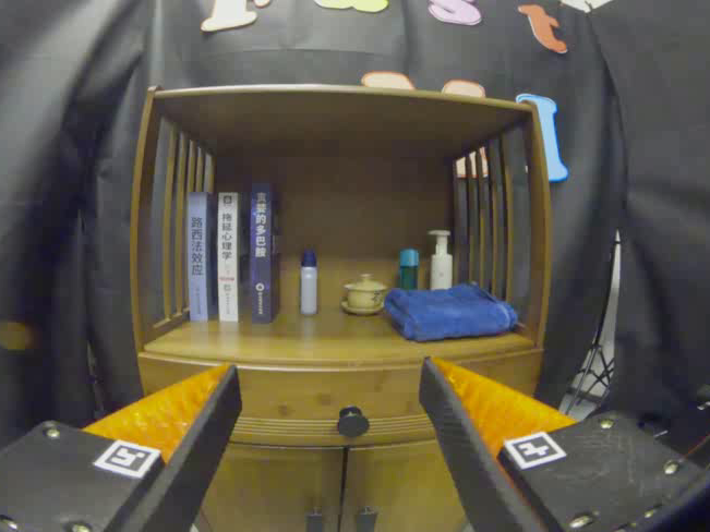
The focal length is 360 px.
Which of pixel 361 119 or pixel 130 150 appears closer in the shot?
pixel 361 119

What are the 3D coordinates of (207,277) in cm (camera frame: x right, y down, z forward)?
(-24.5, 2.6, 56.4)

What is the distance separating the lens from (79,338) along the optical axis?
0.622 meters

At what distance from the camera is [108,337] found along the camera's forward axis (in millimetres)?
689

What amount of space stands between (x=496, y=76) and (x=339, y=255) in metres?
0.747

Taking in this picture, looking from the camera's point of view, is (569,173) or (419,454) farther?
(569,173)

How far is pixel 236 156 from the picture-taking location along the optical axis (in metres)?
0.704

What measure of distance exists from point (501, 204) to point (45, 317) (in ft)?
3.108

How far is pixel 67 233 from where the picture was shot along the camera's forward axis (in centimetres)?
61.2

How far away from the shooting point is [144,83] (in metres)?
0.719

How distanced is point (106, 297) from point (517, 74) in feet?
4.318

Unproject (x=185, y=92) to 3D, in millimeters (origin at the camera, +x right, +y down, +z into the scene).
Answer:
(-218, -255, 372)

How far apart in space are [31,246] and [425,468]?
80.5 cm

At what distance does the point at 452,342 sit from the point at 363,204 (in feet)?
1.329

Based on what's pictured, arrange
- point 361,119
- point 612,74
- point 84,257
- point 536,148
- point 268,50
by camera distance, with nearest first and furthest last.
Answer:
point 536,148, point 361,119, point 84,257, point 268,50, point 612,74

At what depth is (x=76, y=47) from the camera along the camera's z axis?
1.514 feet

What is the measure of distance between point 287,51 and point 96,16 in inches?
21.60

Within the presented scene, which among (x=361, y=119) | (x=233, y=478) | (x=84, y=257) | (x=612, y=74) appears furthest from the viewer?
(x=612, y=74)

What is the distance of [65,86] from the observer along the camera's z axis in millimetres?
472

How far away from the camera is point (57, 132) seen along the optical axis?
49.3 cm

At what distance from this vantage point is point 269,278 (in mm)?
587

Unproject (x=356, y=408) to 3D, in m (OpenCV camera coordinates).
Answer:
(0.004, 0.197, 0.399)

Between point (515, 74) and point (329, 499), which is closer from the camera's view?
point (329, 499)
